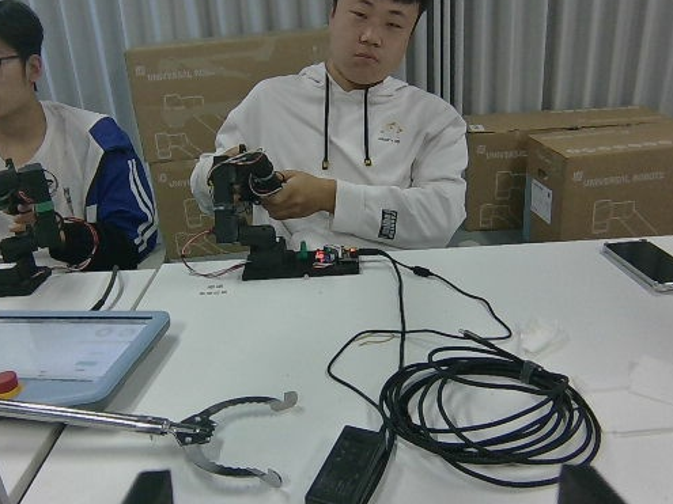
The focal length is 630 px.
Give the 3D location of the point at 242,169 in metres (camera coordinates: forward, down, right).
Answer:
(1.065, -0.140, -0.159)

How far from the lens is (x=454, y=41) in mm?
3058

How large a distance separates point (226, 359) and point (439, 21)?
258.6 centimetres

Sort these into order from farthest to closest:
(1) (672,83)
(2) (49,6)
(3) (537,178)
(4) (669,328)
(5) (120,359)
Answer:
(1) (672,83) → (2) (49,6) → (3) (537,178) → (4) (669,328) → (5) (120,359)

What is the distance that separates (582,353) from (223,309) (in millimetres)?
508

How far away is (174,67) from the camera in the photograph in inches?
104.80

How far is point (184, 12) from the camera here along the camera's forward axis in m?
3.02

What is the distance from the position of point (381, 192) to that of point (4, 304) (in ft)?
2.30

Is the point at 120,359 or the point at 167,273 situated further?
the point at 167,273

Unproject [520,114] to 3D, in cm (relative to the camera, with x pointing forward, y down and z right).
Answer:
(311.0, -66.8, 89.1)

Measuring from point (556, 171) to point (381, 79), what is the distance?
141.4cm

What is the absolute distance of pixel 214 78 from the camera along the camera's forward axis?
269.8cm

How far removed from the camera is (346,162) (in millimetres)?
1314

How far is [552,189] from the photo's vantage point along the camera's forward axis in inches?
101.73

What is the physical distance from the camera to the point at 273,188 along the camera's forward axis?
3.696 ft

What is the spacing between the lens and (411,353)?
0.82m

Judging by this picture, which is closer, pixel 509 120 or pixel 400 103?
pixel 400 103

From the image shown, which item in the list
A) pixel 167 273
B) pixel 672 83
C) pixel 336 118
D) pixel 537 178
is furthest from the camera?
pixel 672 83

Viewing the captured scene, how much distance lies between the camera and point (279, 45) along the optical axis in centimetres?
268.8

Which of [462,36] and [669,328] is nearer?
[669,328]

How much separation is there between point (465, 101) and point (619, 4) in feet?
2.73

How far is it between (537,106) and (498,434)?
111.02 inches

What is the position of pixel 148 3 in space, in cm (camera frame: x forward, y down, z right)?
(299.2, -118.8, -89.5)
